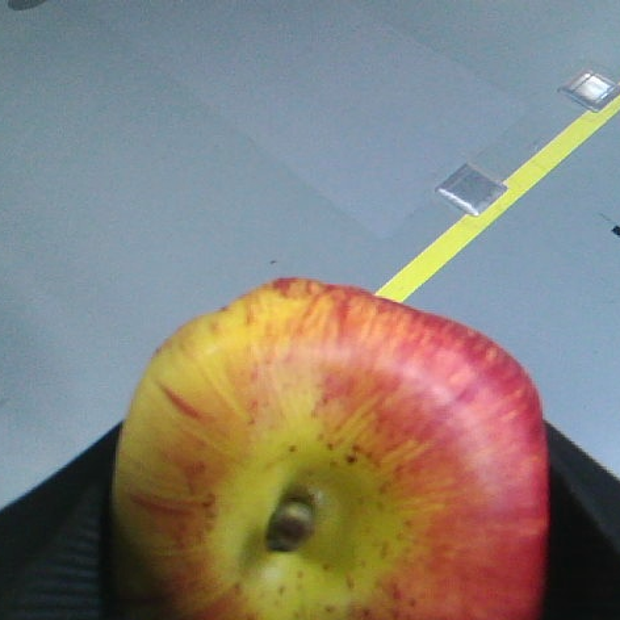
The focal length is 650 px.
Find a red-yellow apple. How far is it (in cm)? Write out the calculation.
Location: (327, 473)
Edge pixels: (117, 454), (547, 454)
Span in the image = 547 - 117 = 430 px
Physical span ≈ 6.0 cm
Distance = focal length * physical span / span in the image = 650 * 6.0 / 430 = 9.1 cm
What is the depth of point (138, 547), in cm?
9.0
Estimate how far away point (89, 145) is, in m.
1.567
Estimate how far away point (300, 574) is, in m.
0.092
